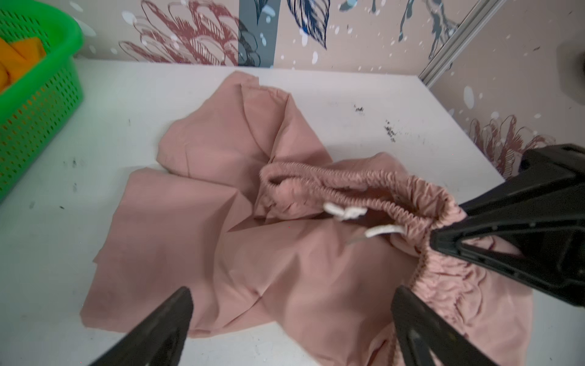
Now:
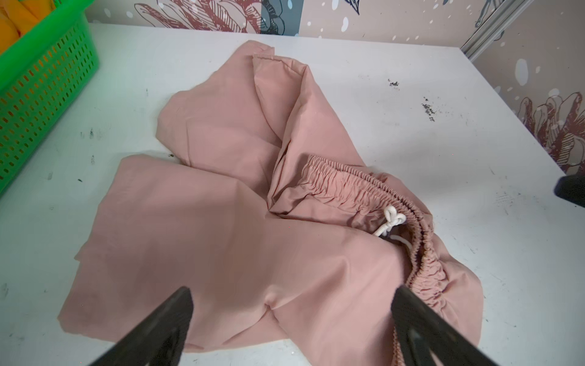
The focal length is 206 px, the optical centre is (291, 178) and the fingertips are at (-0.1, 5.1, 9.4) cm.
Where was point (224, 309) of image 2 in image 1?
[223, 297]
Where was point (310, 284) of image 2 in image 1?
[289, 271]
